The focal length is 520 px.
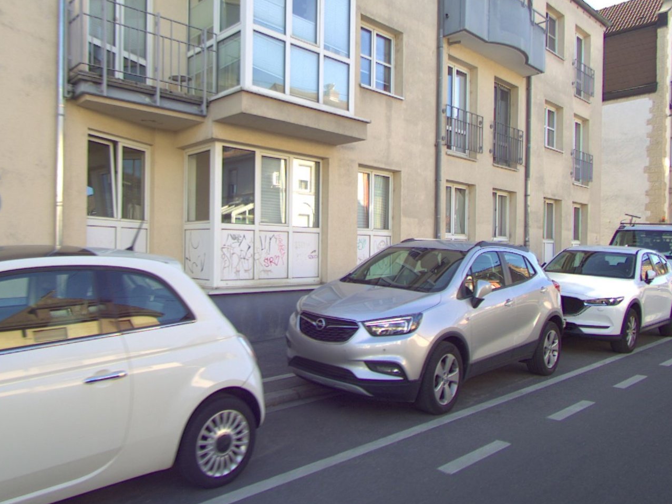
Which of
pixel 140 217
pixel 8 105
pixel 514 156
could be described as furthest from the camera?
pixel 514 156

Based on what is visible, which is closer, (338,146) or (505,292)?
(505,292)

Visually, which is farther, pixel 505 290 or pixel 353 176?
pixel 353 176

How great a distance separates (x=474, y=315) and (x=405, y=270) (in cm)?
88

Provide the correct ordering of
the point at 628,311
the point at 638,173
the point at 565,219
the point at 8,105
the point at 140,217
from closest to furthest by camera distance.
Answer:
the point at 8,105 < the point at 140,217 < the point at 628,311 < the point at 565,219 < the point at 638,173

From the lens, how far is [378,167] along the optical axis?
414 inches

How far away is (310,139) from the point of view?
8.82 metres

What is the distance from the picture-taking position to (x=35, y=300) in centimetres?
296

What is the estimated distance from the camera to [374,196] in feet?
34.4

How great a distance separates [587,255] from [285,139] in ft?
21.6

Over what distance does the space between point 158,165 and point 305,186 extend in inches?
99.4

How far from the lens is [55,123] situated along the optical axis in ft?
20.6

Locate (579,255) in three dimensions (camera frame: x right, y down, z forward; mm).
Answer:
(4928, 65, 11337)

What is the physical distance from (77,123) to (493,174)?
10.0 meters

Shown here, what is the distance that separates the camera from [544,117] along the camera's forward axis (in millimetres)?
15588

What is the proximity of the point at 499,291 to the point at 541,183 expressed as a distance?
10.6 meters

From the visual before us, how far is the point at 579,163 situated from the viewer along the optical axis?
1732 cm

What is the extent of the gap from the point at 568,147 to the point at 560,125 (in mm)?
679

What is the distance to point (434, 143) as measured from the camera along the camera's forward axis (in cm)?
1158

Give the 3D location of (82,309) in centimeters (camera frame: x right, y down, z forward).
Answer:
(-143, 32, 281)

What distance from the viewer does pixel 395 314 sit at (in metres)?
4.86

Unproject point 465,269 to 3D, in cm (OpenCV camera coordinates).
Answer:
(134, 18, 568)

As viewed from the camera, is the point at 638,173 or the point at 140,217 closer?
the point at 140,217
